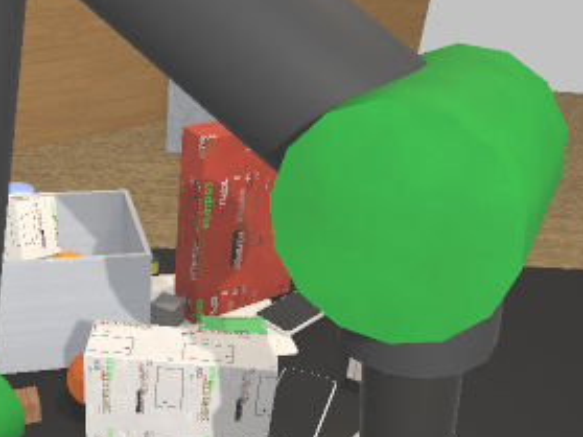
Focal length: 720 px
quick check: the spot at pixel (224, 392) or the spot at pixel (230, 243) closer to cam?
The spot at pixel (224, 392)
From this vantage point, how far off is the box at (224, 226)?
41 inches
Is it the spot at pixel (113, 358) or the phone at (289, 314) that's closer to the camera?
The spot at pixel (113, 358)
